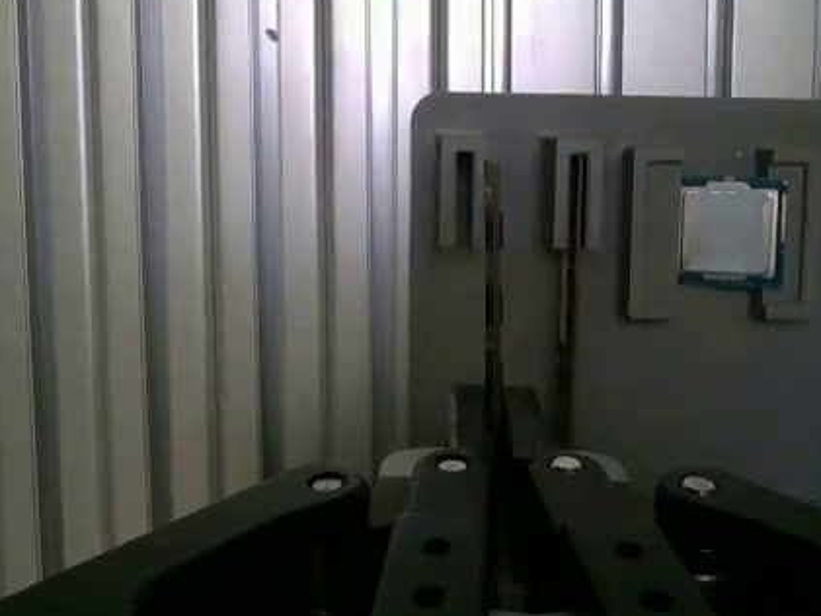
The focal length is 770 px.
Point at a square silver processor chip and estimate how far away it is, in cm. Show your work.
Location: (732, 219)
Endpoints: (732, 180), (732, 281)
Size in pixels = 281 - 180 = 101 px
Physical size: about 3.4 cm
Depth = focal length * physical size / size in pixels = 770 * 3.4 / 101 = 25.9 cm
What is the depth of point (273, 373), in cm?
27.1
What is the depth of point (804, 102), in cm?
26.1
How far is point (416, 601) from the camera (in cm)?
8.3
